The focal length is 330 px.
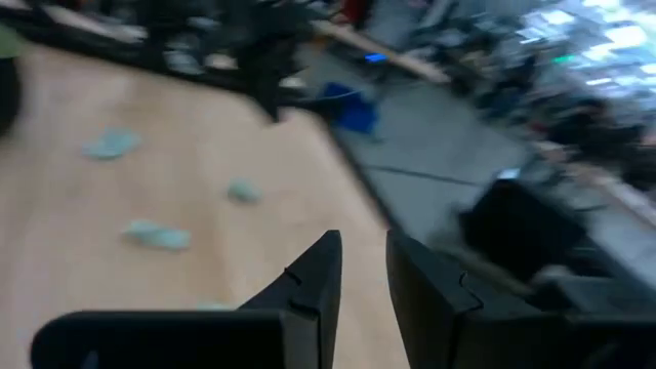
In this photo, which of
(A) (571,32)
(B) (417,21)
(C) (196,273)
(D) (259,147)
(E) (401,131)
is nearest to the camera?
(C) (196,273)

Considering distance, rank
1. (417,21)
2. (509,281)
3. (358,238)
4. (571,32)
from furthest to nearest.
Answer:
(571,32) → (417,21) → (509,281) → (358,238)

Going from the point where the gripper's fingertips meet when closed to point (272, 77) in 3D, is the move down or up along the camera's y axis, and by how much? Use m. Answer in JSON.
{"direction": "up", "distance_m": 0.154}

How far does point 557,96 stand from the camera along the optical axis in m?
4.33

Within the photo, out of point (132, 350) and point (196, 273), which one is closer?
point (132, 350)

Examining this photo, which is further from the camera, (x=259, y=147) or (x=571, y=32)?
(x=571, y=32)

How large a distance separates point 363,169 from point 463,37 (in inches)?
200.52

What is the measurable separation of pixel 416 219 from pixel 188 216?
218.8 centimetres

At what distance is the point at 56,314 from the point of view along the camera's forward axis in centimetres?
27.4

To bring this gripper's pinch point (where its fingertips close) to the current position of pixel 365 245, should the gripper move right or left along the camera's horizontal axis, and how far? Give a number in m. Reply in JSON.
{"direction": "right", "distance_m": 0.047}

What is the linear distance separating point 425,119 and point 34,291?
4607 mm

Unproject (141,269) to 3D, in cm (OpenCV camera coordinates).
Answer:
(-19.1, 8.4, 33.5)

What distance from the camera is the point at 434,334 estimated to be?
2.70 inches

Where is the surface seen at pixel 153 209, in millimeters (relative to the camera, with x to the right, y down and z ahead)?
(-211, 28, 396)

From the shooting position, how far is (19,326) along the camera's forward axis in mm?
257

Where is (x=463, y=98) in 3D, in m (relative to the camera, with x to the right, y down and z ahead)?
(2.068, -1.346, 5.070)

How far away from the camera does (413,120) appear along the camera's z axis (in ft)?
13.93

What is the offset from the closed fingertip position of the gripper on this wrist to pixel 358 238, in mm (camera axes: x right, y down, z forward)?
(36, 65, 426)

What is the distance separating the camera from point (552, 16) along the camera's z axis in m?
4.32

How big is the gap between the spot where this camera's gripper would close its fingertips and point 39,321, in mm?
303

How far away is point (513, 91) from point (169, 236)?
5290mm

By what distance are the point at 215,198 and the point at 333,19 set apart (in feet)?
7.37

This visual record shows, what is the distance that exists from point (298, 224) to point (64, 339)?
0.46 metres

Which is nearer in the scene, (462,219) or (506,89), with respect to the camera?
(462,219)

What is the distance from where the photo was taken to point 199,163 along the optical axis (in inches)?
19.52

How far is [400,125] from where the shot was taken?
3.85m

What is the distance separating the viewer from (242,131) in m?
0.62
